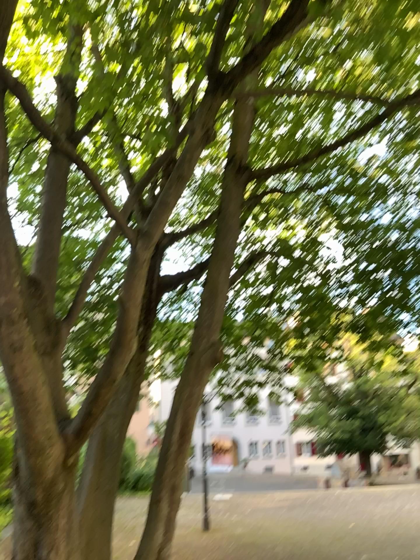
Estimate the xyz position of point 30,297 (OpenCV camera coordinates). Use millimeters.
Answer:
(-1036, 136, 2715)

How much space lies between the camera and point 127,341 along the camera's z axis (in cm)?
287

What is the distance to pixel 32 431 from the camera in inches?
117

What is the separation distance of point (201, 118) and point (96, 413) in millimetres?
1993

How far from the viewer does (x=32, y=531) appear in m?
3.26

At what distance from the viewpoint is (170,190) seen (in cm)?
277

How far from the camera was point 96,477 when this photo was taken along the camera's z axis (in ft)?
11.4

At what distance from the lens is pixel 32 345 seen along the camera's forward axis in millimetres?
2705

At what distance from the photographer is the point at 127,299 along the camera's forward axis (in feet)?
9.33

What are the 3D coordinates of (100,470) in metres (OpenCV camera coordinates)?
(-0.82, 1.48, 3.53)

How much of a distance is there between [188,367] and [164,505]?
1058 millimetres

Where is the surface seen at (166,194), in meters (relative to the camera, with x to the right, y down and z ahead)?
(-0.25, -0.47, 2.78)

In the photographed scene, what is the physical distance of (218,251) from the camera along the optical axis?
3979 mm

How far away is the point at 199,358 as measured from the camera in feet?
12.4

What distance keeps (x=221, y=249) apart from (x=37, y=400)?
1.89 meters
